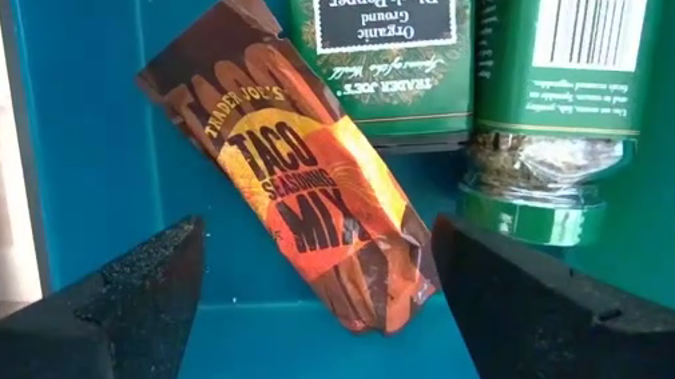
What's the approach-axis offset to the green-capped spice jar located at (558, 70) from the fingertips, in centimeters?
~3.2 centimeters.

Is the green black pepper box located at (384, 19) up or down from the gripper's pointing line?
Up.

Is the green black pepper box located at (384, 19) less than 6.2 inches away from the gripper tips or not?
Yes.

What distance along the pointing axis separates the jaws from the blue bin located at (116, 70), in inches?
~2.7 inches.

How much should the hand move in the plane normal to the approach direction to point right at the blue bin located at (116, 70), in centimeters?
Left: 7.3 centimeters and up: 3.0 centimeters.

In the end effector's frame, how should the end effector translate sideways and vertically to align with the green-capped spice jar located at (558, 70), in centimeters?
Right: 7.2 centimeters and up: 3.6 centimeters.

